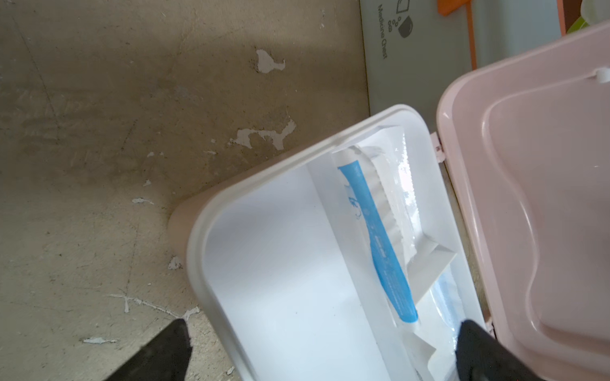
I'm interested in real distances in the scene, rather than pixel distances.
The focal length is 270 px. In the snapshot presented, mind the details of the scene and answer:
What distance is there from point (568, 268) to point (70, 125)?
338mm

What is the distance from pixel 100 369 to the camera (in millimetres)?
191

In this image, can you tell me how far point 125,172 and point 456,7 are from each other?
0.28 metres

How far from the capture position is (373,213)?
5.01 inches

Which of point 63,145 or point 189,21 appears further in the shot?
point 189,21

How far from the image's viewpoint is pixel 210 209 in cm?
10.3

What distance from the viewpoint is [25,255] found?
0.17m

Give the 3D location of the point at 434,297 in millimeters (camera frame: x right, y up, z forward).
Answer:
(91, -70, 185)

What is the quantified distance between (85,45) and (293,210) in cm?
18.2

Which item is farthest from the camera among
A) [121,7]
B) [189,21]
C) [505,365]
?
[189,21]

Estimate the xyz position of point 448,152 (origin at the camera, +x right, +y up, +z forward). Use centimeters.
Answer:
(10.0, 2.5, 18.0)

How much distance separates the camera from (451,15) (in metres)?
0.22

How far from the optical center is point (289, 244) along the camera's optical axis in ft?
0.46

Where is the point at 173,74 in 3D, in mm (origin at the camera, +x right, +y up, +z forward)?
(-102, 85, 218)

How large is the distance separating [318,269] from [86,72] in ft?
0.65

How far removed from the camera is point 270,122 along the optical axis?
0.26 m

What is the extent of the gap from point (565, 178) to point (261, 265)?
0.588 ft

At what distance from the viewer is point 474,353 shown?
8.3cm

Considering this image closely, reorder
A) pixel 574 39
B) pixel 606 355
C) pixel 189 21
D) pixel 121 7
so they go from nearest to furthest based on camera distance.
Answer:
pixel 574 39 → pixel 606 355 → pixel 121 7 → pixel 189 21

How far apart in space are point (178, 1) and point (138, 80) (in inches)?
2.77

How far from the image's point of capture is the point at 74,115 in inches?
7.41

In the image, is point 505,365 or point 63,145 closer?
point 505,365

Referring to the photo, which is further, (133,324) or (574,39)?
(133,324)
